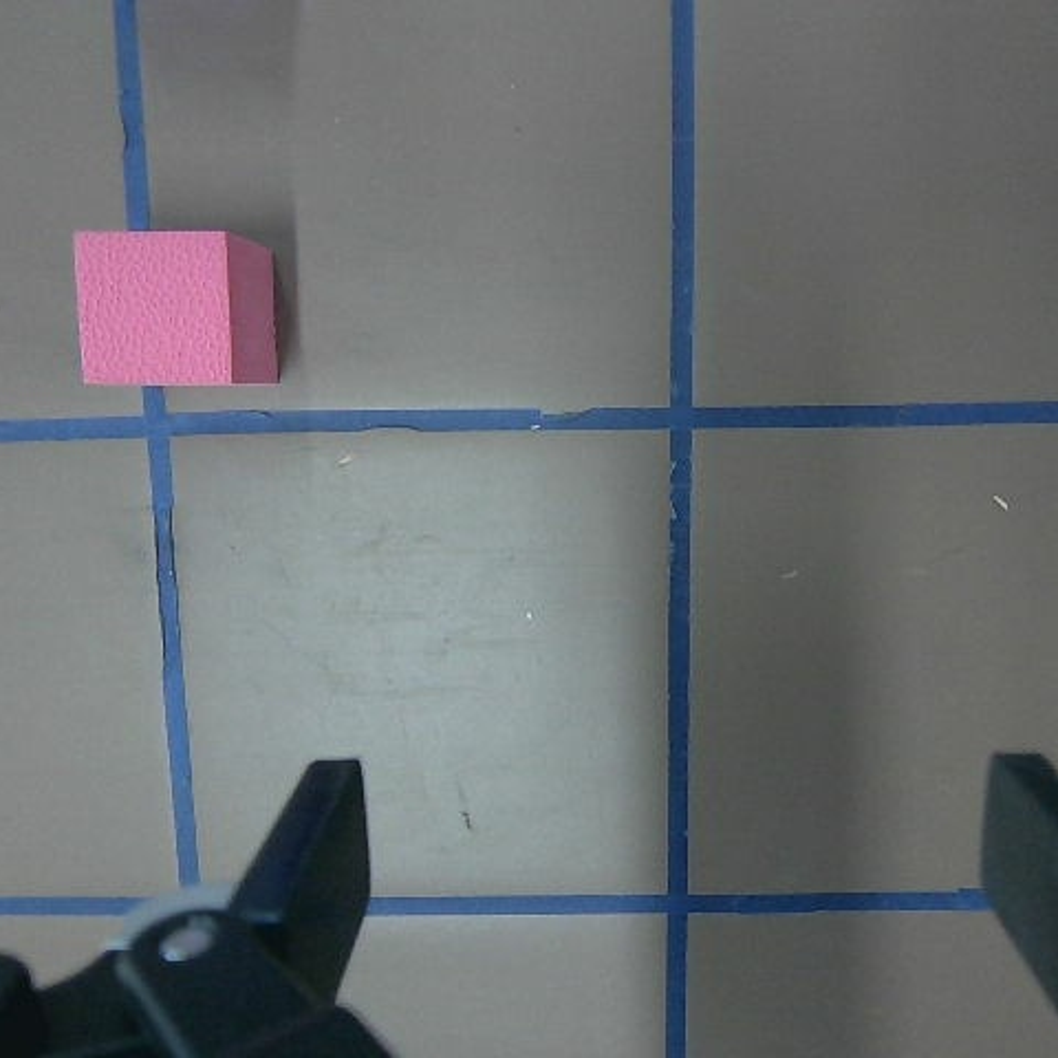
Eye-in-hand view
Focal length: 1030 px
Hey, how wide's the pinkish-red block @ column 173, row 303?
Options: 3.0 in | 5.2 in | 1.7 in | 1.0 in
3.0 in
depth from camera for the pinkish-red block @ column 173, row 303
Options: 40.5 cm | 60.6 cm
40.5 cm
